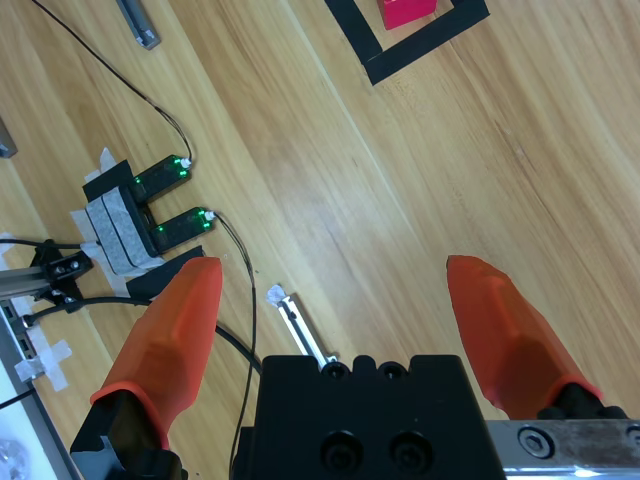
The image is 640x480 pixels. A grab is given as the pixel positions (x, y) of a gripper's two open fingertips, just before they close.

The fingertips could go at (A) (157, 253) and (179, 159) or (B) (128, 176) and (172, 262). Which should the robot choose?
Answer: B

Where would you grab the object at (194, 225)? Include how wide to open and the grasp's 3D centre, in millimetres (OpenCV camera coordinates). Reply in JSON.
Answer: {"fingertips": [[139, 168], [176, 258]], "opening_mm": 90, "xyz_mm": [-149, -32, 360]}

